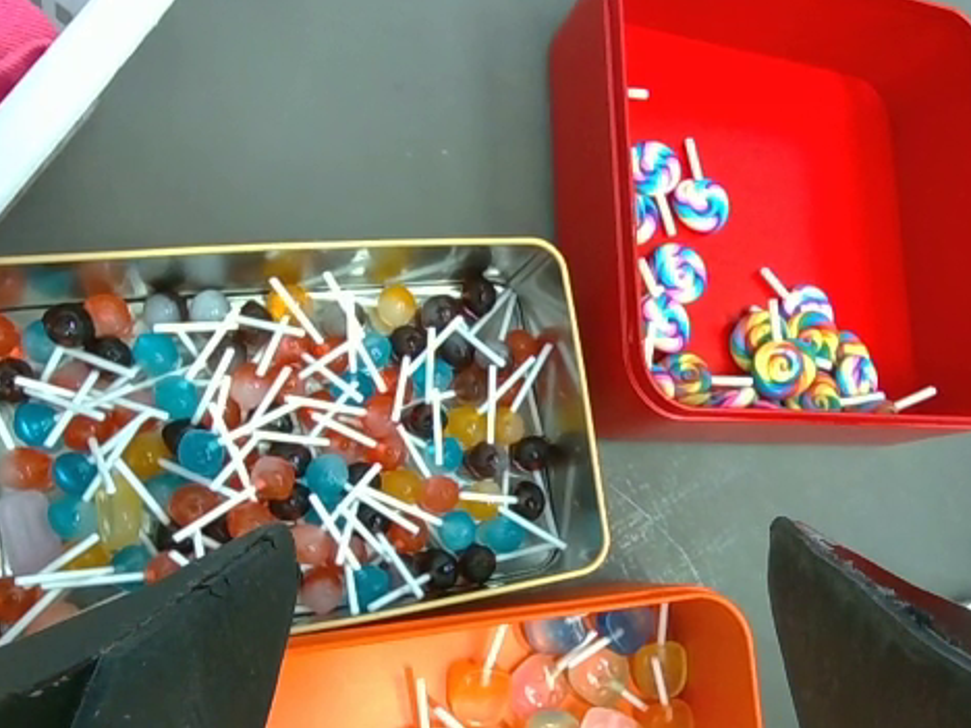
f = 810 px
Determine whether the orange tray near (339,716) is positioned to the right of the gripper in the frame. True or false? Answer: false
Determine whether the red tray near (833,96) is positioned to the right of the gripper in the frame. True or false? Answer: true
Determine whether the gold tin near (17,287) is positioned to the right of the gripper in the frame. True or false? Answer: false
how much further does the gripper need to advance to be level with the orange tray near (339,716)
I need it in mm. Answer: 24 mm
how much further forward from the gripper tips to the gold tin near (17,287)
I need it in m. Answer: 0.11 m
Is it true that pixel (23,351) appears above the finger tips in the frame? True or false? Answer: true
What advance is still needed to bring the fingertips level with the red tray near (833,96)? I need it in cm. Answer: 30 cm
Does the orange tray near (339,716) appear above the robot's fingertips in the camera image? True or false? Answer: false
